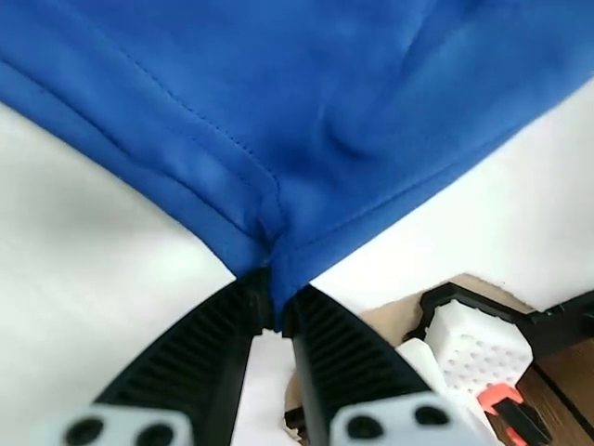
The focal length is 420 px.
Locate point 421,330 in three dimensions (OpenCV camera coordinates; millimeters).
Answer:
(61, 52, 204)

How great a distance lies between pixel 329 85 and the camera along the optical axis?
121 mm

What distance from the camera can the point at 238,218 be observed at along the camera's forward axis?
13.5 cm

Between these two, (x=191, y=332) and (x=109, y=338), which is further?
(x=109, y=338)

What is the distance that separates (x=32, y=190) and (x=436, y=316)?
16.6 centimetres

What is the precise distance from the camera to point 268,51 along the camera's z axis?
113mm

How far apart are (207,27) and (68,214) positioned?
0.242 ft

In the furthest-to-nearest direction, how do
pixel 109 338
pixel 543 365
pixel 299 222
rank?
pixel 543 365
pixel 109 338
pixel 299 222

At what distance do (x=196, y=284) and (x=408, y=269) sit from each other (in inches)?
3.44

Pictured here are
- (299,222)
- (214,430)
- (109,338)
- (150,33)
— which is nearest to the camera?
(214,430)

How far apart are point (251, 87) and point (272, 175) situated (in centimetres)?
2.7

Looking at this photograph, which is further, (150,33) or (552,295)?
(552,295)

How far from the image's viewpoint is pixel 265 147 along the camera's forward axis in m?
0.127

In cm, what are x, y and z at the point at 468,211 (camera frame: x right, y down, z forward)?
(6.6, -0.4, 16.2)

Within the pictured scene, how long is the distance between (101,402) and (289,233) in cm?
7.3

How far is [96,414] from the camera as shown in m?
0.075

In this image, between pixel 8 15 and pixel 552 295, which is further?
pixel 552 295

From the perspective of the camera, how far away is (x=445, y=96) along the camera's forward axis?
4.95 inches

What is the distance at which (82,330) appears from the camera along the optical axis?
0.167 meters

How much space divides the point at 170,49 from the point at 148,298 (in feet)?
0.310

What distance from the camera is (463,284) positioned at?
0.619ft

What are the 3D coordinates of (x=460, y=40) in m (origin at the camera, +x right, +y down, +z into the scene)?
(0.047, -0.052, 0.120)

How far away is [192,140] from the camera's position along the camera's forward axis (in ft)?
0.399
